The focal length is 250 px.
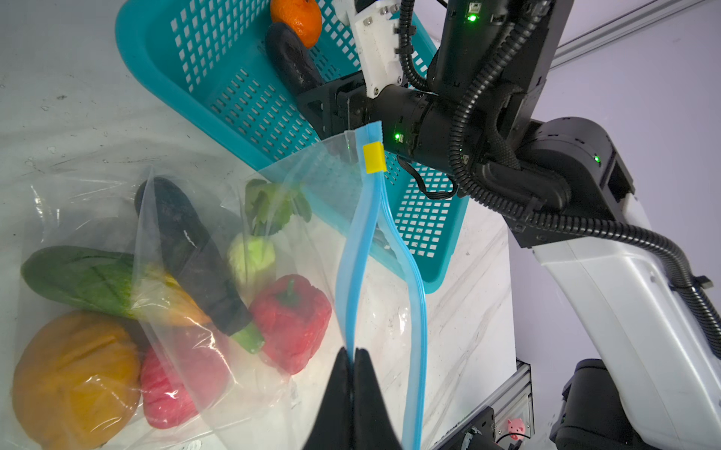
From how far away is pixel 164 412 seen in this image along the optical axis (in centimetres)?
19.2

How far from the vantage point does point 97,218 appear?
212 mm

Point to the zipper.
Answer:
(359,249)

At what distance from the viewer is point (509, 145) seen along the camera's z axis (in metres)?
0.17

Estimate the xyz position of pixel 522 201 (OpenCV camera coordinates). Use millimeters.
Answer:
(109, -12, 163)

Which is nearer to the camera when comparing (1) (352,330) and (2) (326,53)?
(1) (352,330)

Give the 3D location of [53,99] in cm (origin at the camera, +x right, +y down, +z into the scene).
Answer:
(-23.8, -9.1, 20.0)

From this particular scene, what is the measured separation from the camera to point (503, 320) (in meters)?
0.61

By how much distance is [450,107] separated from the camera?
200mm

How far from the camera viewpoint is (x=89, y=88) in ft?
0.70

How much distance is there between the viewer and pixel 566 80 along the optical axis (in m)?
0.59

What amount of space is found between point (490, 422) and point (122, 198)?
726mm

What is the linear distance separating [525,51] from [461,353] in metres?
0.51

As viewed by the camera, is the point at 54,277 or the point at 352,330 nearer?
the point at 352,330

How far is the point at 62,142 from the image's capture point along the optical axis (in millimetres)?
202

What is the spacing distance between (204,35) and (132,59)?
0.09m

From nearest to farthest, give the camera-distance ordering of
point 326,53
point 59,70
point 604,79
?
point 59,70 → point 326,53 → point 604,79
